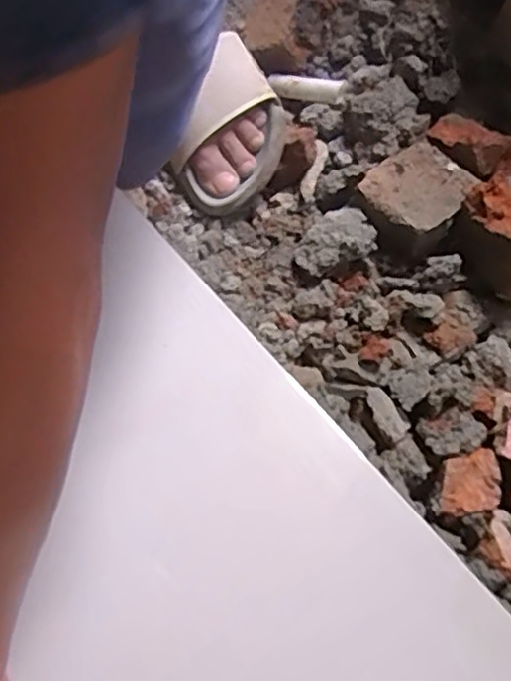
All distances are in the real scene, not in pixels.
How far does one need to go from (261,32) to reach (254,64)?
0.068 metres

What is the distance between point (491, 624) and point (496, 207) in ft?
1.028

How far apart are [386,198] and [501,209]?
91 mm

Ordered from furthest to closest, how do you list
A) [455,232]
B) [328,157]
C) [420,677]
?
[328,157] > [455,232] > [420,677]

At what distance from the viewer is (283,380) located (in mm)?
446

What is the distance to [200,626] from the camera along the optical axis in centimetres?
40.7

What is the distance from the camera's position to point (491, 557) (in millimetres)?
446

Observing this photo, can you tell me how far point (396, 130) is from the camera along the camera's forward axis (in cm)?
57.7

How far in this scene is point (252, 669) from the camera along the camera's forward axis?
0.396 metres

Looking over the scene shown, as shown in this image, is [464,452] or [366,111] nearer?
[464,452]

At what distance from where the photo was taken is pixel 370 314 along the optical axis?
1.709 ft

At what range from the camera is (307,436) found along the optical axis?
0.435 m

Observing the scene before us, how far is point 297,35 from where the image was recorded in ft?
2.014

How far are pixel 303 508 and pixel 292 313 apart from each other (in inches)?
6.57

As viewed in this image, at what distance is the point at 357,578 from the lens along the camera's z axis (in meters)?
0.408

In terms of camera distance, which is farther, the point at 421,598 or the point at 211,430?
the point at 211,430

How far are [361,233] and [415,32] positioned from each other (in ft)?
0.751

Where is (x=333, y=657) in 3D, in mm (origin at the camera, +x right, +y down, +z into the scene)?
(46, 188, 395)

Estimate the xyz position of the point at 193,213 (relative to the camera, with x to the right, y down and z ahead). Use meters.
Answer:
(-0.056, -0.114, 0.587)

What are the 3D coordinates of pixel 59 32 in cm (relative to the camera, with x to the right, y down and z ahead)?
(-5.1, -8.0, 16.8)

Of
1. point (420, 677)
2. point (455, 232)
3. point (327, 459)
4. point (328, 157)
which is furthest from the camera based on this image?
point (328, 157)

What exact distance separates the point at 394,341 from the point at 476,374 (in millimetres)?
70

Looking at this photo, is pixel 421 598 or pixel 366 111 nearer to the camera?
pixel 421 598
